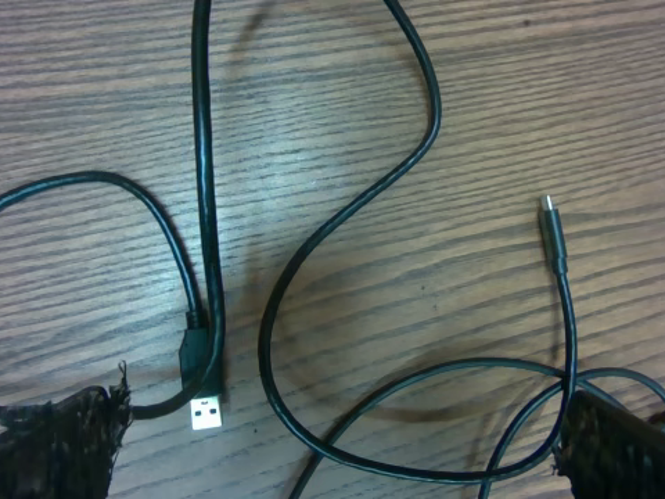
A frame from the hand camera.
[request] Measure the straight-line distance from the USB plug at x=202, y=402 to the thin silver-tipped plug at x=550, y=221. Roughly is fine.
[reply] 17 centimetres.
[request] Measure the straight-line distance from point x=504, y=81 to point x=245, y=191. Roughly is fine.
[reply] 13 centimetres.
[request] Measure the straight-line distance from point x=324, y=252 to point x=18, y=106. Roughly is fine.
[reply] 14 centimetres.
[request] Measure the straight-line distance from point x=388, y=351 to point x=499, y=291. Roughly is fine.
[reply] 6 centimetres.
